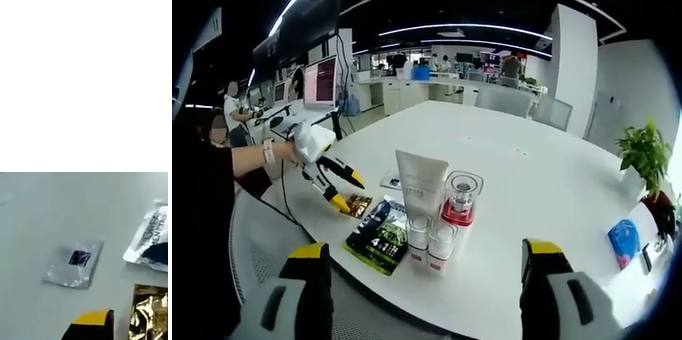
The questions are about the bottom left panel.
Does the gold foil sachet near [165, 319] fall at a range of less than 20 centimeters from the camera?
a: Yes
b: No

a: Yes

How far is the gold foil sachet near [165, 319] to the white table near [43, 190]?
a: 35.7 centimeters
b: 20.6 centimeters

a: 35.7 centimeters

what depth is the white table near [43, 190] at
a: 70.5 centimeters
b: 35.9 centimeters

b: 35.9 centimeters

How far is the spot at [103, 183] from where the picture was taken?
a: 28.8 centimeters
b: 13.3 centimeters
c: 62.4 centimeters

a: 28.8 centimeters

Between the spot at [50, 208] and the spot at [19, 208], how much farther out is the latter?
a: 5.3 centimeters
b: 11.1 centimeters
c: 2.6 centimeters
d: 1.2 centimeters

a: 5.3 centimeters

